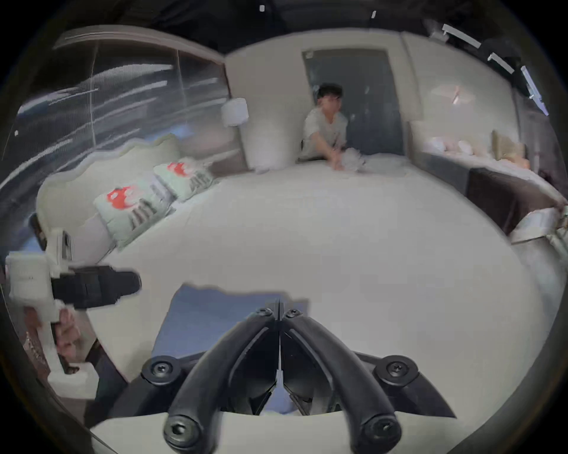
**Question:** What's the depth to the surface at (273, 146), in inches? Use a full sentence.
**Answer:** From where the picture was taken, the surface at (273, 146) is about 104.5 inches away.

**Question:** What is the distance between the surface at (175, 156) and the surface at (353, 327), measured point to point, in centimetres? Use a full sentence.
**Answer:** The distance of the surface at (175, 156) from the surface at (353, 327) is about 186.8 centimetres.

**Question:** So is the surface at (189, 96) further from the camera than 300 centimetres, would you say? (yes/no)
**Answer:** No.

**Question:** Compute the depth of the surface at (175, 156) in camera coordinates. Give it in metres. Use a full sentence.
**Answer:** The distance between the lens and the surface at (175, 156) is 1.365 metres.

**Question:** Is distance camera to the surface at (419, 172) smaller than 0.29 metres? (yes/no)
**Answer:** No.

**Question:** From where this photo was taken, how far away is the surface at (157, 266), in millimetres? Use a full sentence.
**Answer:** The depth of the surface at (157, 266) is 394 millimetres.

